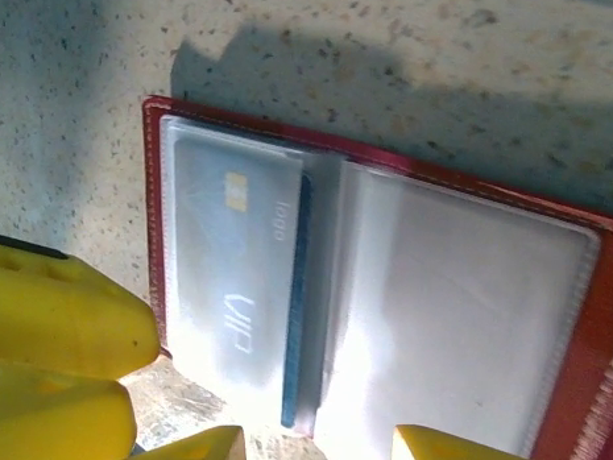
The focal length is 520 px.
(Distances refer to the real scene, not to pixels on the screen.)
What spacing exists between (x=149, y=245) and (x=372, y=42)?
0.115 metres

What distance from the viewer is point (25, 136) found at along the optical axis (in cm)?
25.0

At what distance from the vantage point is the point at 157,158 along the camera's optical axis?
0.182 metres

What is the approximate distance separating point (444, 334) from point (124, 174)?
0.466 feet

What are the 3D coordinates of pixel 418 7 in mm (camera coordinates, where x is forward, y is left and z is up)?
(118, -25, 50)

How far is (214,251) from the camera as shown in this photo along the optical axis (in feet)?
0.543

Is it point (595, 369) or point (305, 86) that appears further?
point (305, 86)

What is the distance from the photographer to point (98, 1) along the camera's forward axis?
7.42 inches

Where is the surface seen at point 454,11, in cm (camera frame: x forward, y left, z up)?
(11.3, -3.2, 4.7)

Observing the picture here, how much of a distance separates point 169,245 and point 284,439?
0.083 m

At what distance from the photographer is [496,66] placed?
4.35 inches

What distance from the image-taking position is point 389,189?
12.5 cm

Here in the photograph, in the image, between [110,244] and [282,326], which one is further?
[110,244]

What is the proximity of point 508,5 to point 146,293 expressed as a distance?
0.567 ft

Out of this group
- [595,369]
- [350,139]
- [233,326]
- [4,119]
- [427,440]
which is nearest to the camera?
[427,440]

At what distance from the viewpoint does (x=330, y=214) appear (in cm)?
13.6

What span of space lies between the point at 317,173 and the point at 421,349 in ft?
0.173

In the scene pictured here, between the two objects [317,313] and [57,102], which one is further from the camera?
[57,102]

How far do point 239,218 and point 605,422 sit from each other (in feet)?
0.347

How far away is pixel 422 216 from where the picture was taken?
122mm

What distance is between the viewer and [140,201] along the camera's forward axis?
0.672 feet

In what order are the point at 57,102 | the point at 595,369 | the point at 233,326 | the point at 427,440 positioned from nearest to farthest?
1. the point at 427,440
2. the point at 595,369
3. the point at 233,326
4. the point at 57,102

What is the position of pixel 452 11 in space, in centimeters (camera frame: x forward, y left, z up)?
(11.3, -3.2, 4.7)
